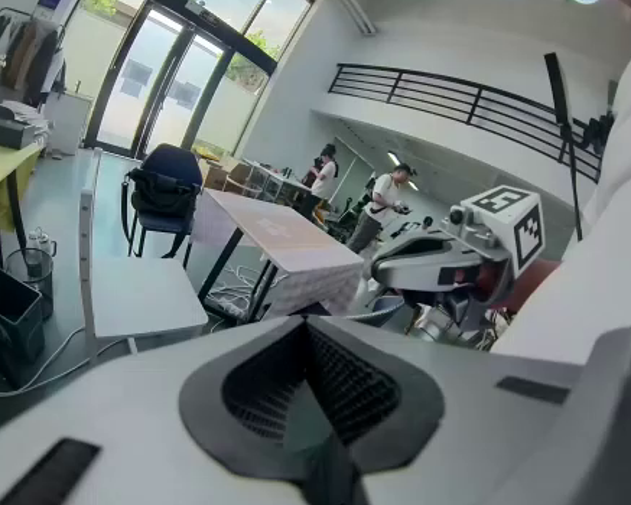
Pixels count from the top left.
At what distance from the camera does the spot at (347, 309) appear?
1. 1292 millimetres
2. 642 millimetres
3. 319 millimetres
1
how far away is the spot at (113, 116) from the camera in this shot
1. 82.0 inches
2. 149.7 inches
1
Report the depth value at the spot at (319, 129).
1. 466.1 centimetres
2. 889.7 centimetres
1
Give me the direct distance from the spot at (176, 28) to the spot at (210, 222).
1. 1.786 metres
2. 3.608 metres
2
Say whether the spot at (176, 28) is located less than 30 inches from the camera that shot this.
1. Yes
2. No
2
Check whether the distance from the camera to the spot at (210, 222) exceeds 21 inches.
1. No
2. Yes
2
